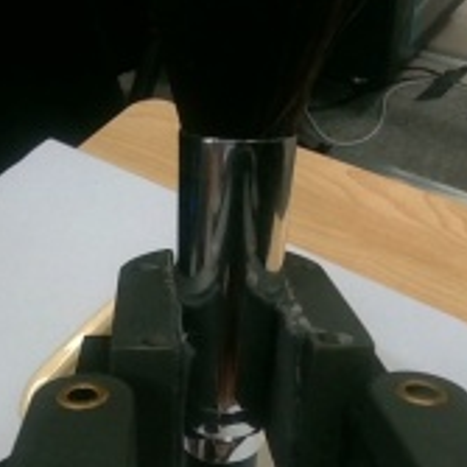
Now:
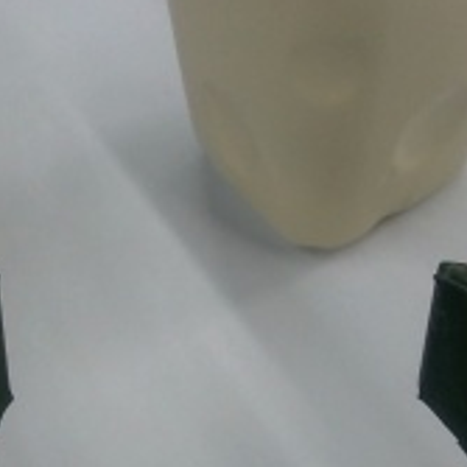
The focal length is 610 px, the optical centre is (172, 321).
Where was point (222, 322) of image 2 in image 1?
out of view
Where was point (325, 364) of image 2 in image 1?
out of view
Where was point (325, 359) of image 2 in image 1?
out of view
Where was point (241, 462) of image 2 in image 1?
out of view
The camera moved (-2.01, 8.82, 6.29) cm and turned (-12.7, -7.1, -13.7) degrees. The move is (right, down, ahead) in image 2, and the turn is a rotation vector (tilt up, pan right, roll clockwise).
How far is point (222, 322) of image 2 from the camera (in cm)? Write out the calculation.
Match in image 1: out of view, so can't triangulate
Estimated depth: about 20.7 cm
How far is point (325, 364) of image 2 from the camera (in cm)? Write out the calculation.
Match in image 1: out of view, so can't triangulate
Estimated depth: about 19.5 cm
